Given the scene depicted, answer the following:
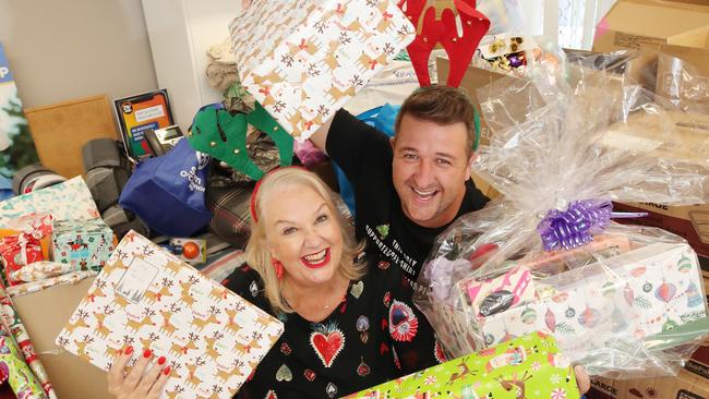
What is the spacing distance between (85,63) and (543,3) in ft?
8.05

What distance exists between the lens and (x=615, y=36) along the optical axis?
6.79 feet

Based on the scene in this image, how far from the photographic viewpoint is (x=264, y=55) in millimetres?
1158

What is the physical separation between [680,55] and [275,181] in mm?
1178

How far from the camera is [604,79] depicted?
4.43 ft

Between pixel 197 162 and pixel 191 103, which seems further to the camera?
pixel 191 103

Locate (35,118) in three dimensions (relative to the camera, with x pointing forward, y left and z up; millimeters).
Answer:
(3043, 1586, 404)

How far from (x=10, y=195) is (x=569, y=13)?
303cm

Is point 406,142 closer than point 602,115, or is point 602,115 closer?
point 602,115

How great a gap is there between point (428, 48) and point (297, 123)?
612 mm

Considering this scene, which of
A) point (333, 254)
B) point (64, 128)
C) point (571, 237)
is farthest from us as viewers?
point (64, 128)

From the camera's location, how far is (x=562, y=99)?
4.19 feet

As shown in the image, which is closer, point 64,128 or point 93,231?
point 93,231

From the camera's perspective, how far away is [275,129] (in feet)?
5.37

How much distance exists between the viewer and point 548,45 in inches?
75.1

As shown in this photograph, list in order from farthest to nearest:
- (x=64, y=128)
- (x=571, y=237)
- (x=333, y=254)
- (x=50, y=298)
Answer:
(x=64, y=128), (x=50, y=298), (x=333, y=254), (x=571, y=237)

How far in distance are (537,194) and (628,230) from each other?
20 centimetres

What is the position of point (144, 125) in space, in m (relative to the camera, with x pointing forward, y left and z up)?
(3.29, 1.13, 0.40)

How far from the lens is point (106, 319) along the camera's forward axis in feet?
4.04

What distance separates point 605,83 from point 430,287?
23.5 inches

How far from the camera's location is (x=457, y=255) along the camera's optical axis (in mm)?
1296

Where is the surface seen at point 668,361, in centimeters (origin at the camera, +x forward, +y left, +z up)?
(117, -60, -31)

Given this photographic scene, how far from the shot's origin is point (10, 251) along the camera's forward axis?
6.35ft
